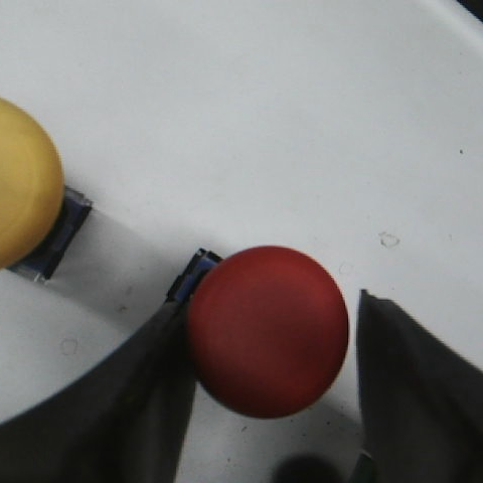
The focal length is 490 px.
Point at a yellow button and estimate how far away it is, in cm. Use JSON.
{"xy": [7, 170], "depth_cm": 10.0}
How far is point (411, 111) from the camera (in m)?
0.220
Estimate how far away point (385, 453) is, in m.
0.099
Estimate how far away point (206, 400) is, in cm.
17.7
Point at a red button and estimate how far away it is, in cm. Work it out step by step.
Pixel: (269, 317)
Opposite edges: (268, 247), (268, 417)
Span in the image = 417 - 247 = 170 px
Physical span ≈ 3.8 cm
Distance = focal length * physical span / span in the image = 490 * 3.8 / 170 = 11.0 cm
